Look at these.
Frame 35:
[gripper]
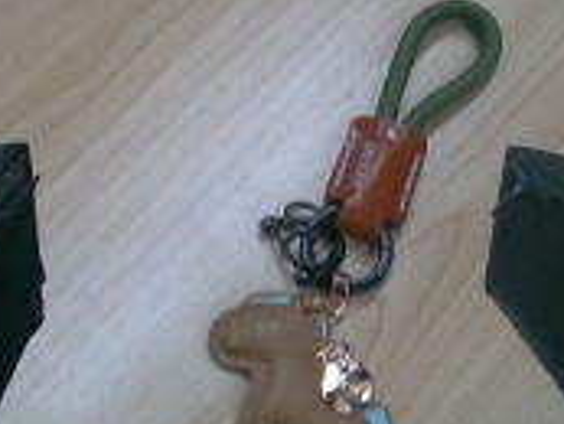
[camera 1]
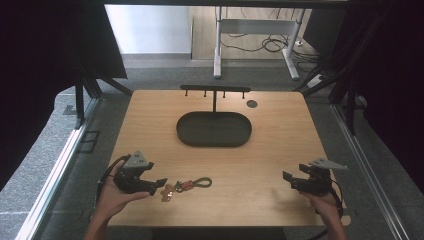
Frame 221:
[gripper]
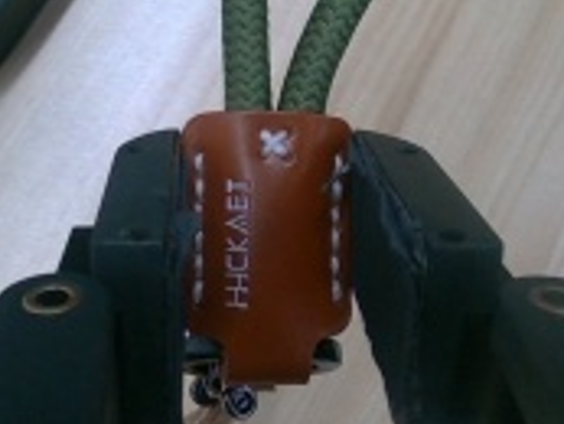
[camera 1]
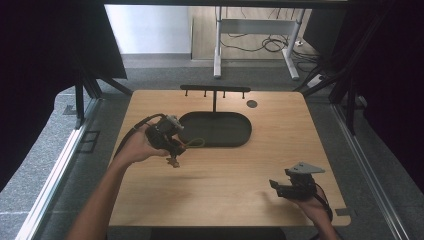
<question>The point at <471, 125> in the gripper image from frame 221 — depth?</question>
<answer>about 0.254 metres</answer>
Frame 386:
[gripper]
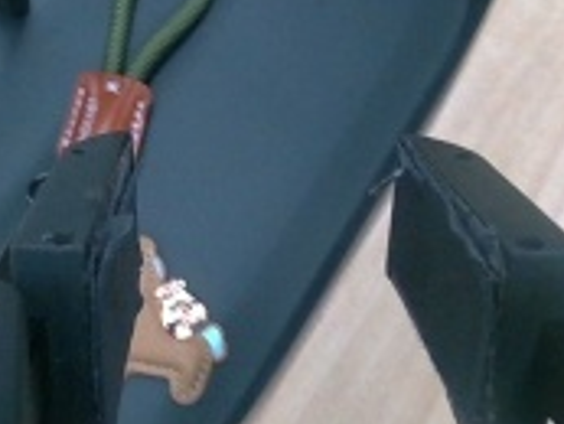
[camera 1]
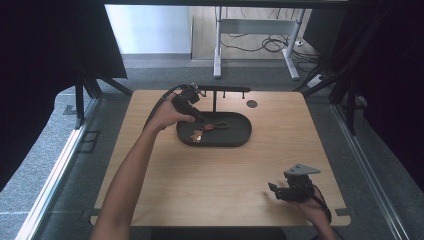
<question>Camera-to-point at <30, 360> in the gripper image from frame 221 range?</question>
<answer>about 0.064 metres</answer>
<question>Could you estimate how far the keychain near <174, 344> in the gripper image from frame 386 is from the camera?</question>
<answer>about 0.224 metres</answer>
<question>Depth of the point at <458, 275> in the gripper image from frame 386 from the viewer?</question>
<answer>about 0.089 metres</answer>
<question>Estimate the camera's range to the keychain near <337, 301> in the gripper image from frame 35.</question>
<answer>about 0.208 metres</answer>
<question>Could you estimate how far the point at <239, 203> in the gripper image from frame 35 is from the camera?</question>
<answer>about 0.222 metres</answer>
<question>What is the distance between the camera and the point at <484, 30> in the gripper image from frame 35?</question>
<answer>about 0.255 metres</answer>
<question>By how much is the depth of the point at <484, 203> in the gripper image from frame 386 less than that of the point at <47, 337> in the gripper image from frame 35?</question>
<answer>0.108 metres</answer>
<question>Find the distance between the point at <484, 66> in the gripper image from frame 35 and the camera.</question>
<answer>about 0.244 metres</answer>
